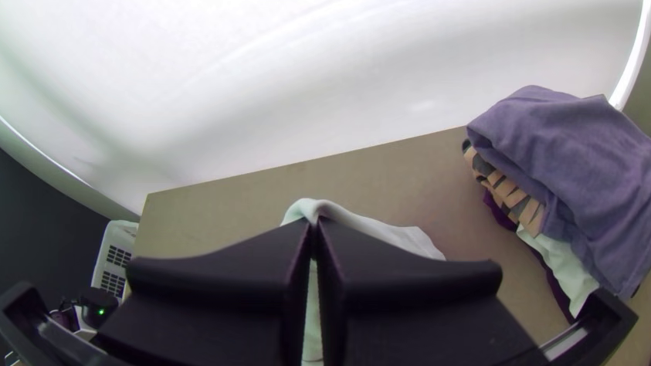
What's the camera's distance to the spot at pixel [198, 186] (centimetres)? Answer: 62.0 cm from the camera.
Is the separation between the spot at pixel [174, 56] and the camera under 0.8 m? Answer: Yes
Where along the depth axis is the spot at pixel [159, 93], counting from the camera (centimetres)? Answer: About 41.8 cm from the camera.
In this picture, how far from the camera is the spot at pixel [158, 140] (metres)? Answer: Maybe 0.546 m.
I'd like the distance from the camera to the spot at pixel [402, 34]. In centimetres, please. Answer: 32.3 cm or so.
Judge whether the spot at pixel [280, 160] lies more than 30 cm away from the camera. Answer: Yes
